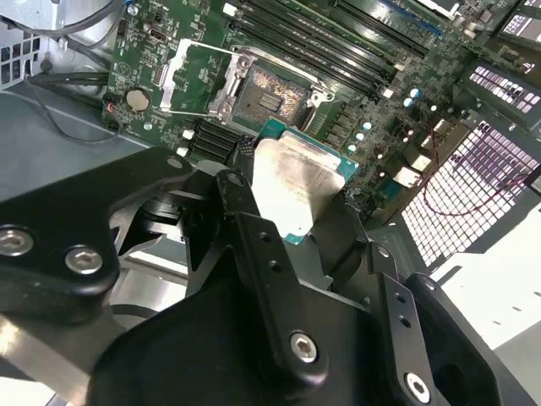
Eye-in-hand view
In camera coordinates, the surface at (x=450, y=29) has a depth of 21.6 cm.
From where the picture was taken, the surface at (x=78, y=255) is about 6.0 cm away.
In this image, the depth of the surface at (x=484, y=24) is roughly 26.4 cm.
Of the surface at (x=538, y=209) and the surface at (x=279, y=133), the more distant from the viewpoint is the surface at (x=538, y=209).
In this image, the depth of the surface at (x=341, y=111) is roughly 31.6 cm.
